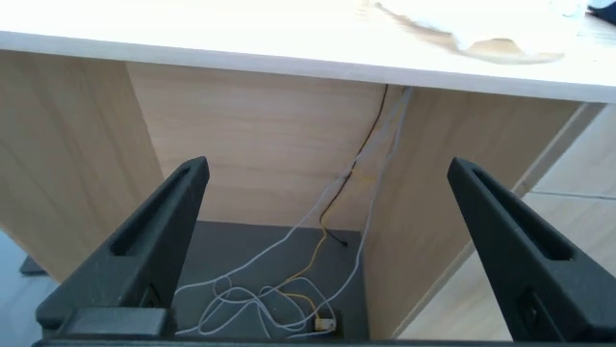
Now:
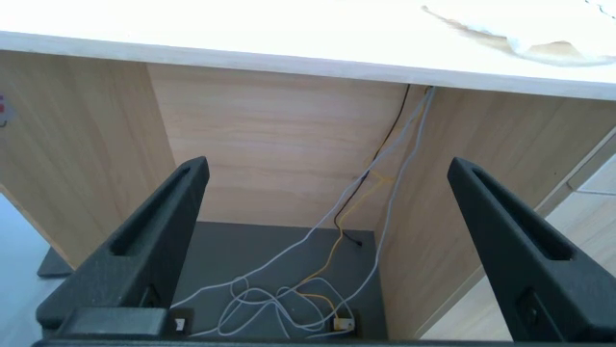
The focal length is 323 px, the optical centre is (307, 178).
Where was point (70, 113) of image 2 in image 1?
[37, 109]
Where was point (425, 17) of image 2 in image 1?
[377, 15]
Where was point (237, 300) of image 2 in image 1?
[219, 299]
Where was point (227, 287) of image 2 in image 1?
[209, 286]
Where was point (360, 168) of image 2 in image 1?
[341, 167]
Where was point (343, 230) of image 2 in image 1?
[327, 230]
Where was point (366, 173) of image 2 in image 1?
[348, 173]
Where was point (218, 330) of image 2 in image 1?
[198, 328]
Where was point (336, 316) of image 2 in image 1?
[317, 316]
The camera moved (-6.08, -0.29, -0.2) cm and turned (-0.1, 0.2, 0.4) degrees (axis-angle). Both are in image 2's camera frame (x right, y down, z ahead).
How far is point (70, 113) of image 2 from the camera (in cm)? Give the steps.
Same point in image 1: (37, 109)
Lens distortion: small
Corrected for the turn = (37, 109) rotated by (0.1, -0.2, -0.4) degrees = (34, 110)
Parallax in x = 34 - 70 = -36 px
Pixels from centre = 34 - 307 = -273 px
Depth = (focal length * move right - pixels from centre * move ahead) / parallax = (323 * (-6.08) - (-273) * (-0.2)) / (-36) = (-1963.84 - 54.6) / (-36) = -2018.44 / (-36) = 56.1 cm
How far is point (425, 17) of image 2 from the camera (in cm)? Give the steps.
Same point in image 1: (377, 15)
Lens distortion: small
Corrected for the turn = (377, 15) rotated by (0.1, -0.2, -0.4) degrees = (375, 14)
Parallax in x = 375 - 425 = -50 px
Pixels from centre = 375 - 307 = 68 px
Depth = (focal length * move right - pixels from centre * move ahead) / parallax = (323 * (-6.08) - 68 * (-0.2)) / (-50) = (-1963.84 - (-13.6)) / (-50) = -1950.24 / (-50) = 39.0 cm
